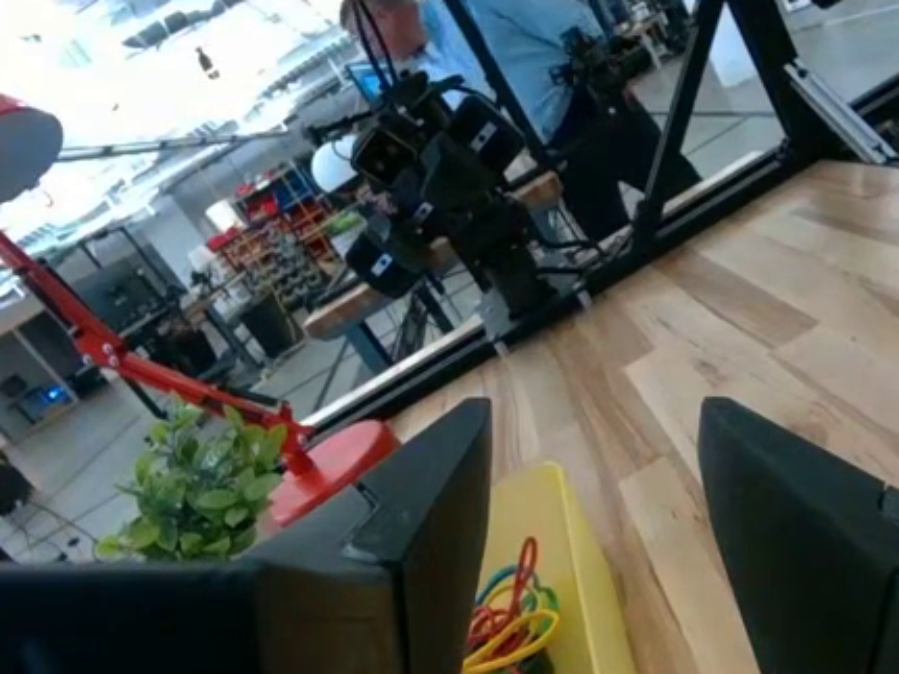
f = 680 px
How far must I push the gripper forward so the fingertips line up with the yellow bin at (x=535, y=506)? Say it as you would aloud. twenty-two centimetres
What left/right and up/down correction puts the yellow bin at (x=535, y=506) dead ahead of the jaws? Say it as you would aloud. two centimetres to the left and seventeen centimetres down
